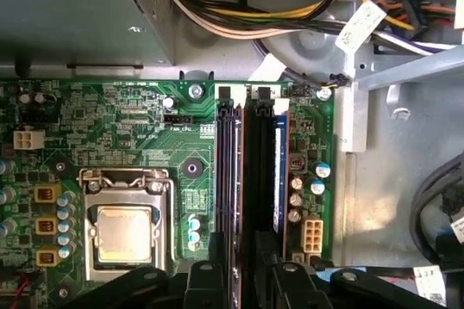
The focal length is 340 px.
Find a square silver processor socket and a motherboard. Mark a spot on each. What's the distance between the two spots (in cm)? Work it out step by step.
Square silver processor socket: pixel (123, 225), depth ≈ 19.1 cm
Motherboard: pixel (79, 181), depth ≈ 18.8 cm
Offset in the image plane ≈ 3.5 cm
Depth offset = 19.1 − 18.8 = 0.3 cm
Total distance = √(offset in the image plane² + depth offset²) = √(3.5² + 0.3²) = 3.5 cm
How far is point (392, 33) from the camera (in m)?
0.177
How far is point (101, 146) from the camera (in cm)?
19.2
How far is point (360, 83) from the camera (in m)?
0.189
